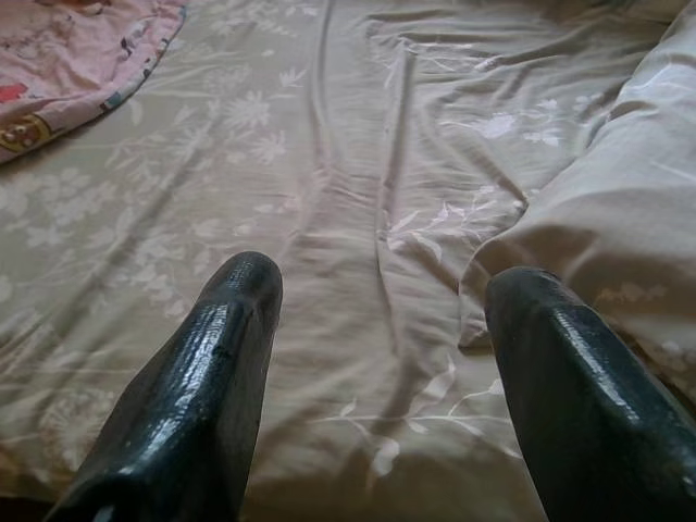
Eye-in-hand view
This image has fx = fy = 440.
In this image, the depth of the spot at [397, 183] is roughly 56.5 centimeters.
The bare beige floral sheet located at [327, 163] lies at roughly 60.4 centimeters from the camera.
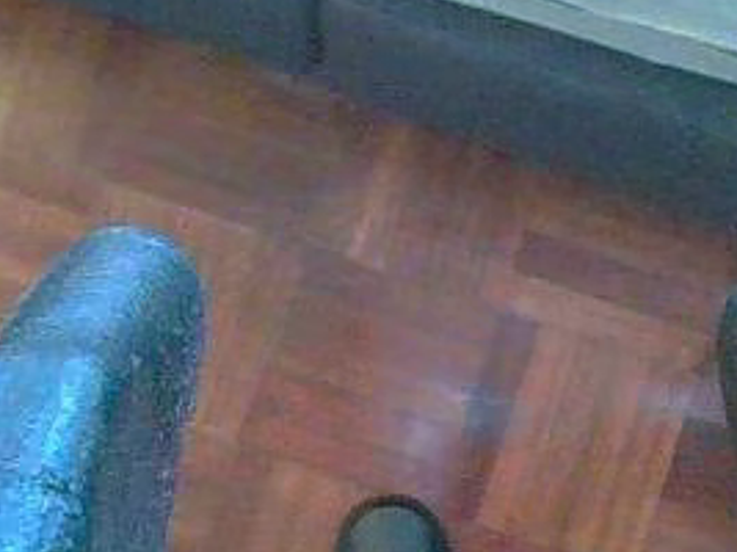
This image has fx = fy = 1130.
In this image, the depth of the spot at [396, 423] is roughly 68.2 centimeters.
The spot at [114, 191] lies at roughly 68.1 centimeters from the camera.
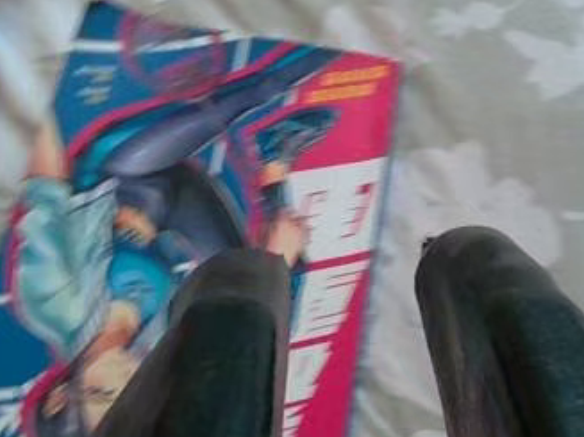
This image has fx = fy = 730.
In this image, the depth of the comic book located at [170, 255] is roughly 29.3 centimeters.
The spot at [325, 366] lies at roughly 27.7 centimeters from the camera.
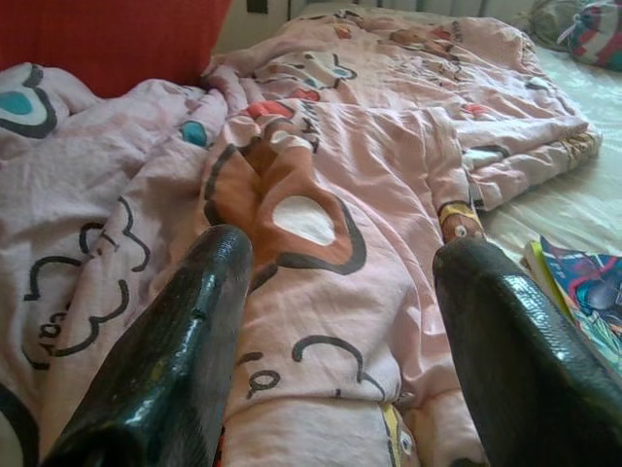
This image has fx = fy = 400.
In this image, the depth of the spot at [84, 162] is roughly 29.1 centimeters.
The spot at [164, 137] lies at roughly 34.4 centimeters from the camera.
